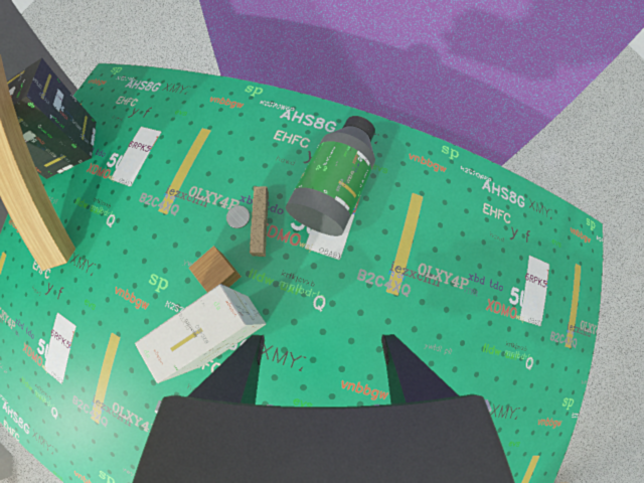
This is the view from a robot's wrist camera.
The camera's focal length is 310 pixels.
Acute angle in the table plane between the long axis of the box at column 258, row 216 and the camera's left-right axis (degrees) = 90
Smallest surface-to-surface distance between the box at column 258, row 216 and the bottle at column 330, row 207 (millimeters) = 20
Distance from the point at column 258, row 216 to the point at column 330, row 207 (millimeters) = 69
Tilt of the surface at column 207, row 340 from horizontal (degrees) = 0
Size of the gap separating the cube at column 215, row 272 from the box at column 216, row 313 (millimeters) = 15
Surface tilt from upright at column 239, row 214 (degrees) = 90
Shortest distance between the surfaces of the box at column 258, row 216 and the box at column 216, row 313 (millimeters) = 36
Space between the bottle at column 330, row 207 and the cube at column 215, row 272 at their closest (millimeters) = 66
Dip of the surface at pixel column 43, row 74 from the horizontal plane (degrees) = 90
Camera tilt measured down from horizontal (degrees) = 75
